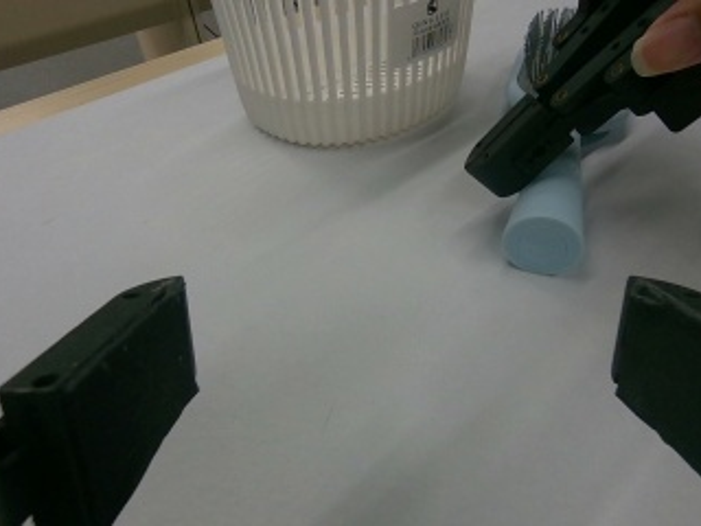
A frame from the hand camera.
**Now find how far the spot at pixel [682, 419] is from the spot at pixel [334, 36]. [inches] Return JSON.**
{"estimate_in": 8.6}

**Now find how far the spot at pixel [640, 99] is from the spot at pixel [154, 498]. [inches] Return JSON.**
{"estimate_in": 8.9}

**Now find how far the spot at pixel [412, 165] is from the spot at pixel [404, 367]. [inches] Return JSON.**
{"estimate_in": 5.2}

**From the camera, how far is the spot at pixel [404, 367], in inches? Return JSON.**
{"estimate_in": 6.9}

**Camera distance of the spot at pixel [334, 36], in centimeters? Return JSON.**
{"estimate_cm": 23.6}

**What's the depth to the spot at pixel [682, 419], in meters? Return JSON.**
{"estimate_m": 0.079}

